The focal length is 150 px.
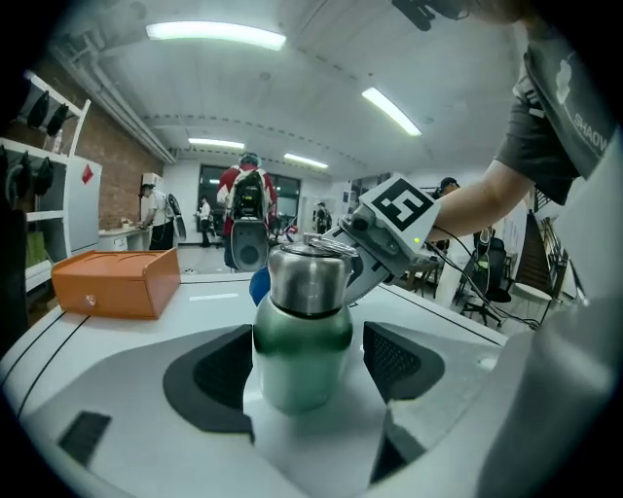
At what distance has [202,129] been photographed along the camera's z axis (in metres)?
2.300

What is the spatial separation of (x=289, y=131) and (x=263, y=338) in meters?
3.790

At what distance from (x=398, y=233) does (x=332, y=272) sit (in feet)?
0.369

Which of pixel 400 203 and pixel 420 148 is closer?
pixel 400 203

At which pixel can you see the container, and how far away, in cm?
(302, 331), 6.7 cm

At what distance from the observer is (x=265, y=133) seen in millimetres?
2782

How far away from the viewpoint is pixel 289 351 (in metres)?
0.067

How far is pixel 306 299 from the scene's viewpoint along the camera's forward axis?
6.7 centimetres

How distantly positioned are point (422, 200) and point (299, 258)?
165 mm

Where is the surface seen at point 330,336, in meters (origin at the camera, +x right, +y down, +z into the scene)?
(0.010, 0.044, 0.069)

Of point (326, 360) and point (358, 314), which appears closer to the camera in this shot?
point (326, 360)

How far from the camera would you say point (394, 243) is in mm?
156

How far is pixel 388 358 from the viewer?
0.062 metres

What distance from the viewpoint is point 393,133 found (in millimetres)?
2248

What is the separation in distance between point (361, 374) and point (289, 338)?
0.142 meters

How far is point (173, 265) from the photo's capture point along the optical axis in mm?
248

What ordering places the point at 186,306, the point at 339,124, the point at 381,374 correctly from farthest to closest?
the point at 339,124 > the point at 186,306 > the point at 381,374

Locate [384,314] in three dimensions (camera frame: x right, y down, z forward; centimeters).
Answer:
(14.8, 13.0, 26.4)
